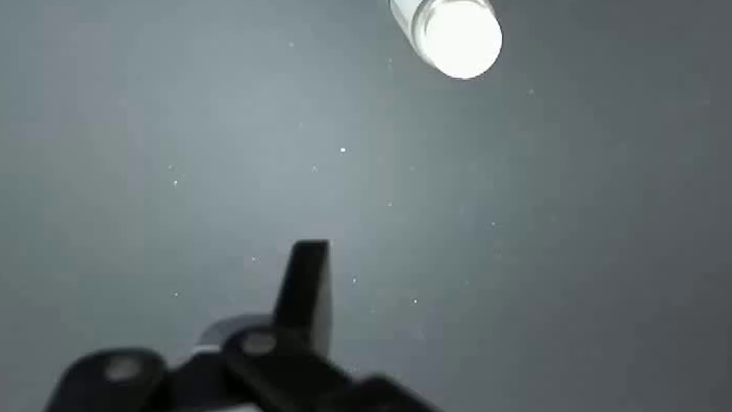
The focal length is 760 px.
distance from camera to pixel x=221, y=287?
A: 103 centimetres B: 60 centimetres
B
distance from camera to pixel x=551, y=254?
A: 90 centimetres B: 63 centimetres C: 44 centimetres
B
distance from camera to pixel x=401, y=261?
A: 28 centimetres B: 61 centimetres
B
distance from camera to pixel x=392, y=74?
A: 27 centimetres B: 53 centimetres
B
